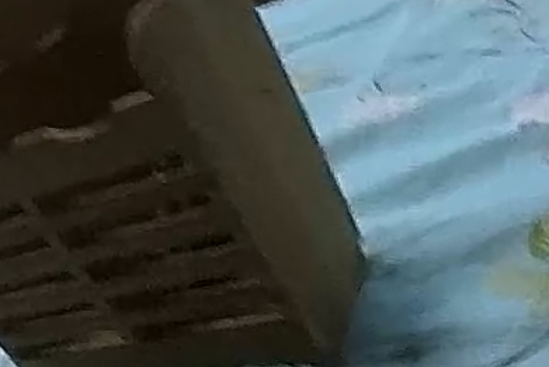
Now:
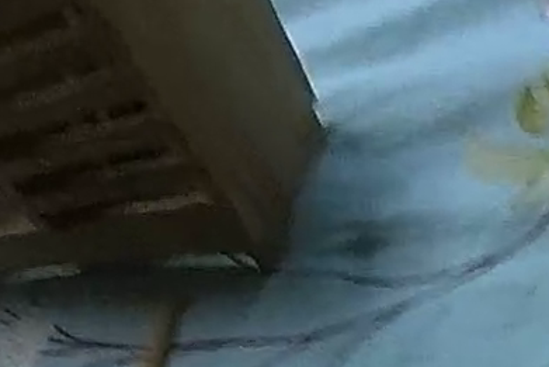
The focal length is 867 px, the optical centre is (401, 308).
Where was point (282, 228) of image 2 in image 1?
[339, 341]
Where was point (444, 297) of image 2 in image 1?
out of view
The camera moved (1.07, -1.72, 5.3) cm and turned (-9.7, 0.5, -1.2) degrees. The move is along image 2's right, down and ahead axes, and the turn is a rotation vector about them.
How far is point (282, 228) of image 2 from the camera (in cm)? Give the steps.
In image 1: (339, 341)
Lens distortion: small
Corrected for the turn = (339, 341) rotated by (9.7, -0.5, 1.2) degrees = (332, 192)
Shift in x = 332 - 282 = 50 px
Pixels from centre = 332 - 401 = -69 px
Depth = (focal length · move right - pixels from centre · move ahead) / shift = (867 · 1.07 - (-69) · 5.3) / 50 = (927.69 - (-365.7)) / 50 = 1293.39 / 50 = 25.9 cm
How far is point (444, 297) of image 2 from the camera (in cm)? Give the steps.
In image 1: out of view, so can't triangulate
Depth ≈ 21.8 cm
